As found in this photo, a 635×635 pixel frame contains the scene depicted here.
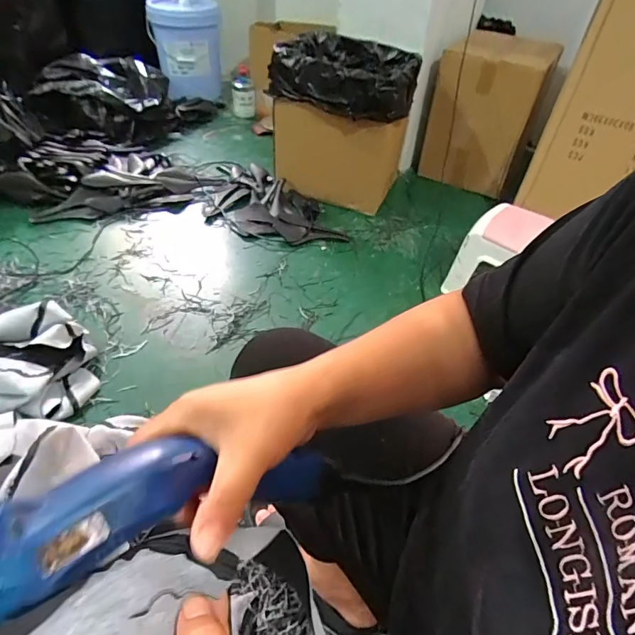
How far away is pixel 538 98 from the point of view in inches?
57.38

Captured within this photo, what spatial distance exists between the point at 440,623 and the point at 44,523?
24.0cm

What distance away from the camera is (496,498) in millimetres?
245

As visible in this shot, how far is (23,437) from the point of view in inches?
29.66

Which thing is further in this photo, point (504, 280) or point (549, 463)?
point (504, 280)

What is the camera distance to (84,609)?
8.01 inches

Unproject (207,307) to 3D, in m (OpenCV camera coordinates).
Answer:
(-0.279, -0.026, 1.130)

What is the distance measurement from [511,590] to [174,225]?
52.61 inches

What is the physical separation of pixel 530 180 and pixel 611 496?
1.290 m

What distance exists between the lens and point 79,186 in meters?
1.339

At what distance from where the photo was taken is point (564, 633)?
0.199 meters

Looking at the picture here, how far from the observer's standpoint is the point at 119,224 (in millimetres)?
1360

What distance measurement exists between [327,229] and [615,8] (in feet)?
3.070

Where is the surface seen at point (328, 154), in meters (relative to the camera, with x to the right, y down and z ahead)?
(0.037, -0.548, 1.506)

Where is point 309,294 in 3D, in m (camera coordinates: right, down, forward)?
(-0.022, -0.061, 1.187)

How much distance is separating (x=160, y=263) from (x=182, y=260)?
61 millimetres

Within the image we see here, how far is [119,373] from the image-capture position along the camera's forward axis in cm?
96.8

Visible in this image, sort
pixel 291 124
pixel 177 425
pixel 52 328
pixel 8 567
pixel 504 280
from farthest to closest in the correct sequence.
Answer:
1. pixel 291 124
2. pixel 52 328
3. pixel 504 280
4. pixel 177 425
5. pixel 8 567

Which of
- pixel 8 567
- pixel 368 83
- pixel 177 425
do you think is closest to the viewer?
pixel 8 567

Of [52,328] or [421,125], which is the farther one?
[421,125]

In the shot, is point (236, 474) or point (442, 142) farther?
point (442, 142)

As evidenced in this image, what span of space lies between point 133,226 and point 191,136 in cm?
65.0

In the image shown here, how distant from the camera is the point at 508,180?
59.89 inches
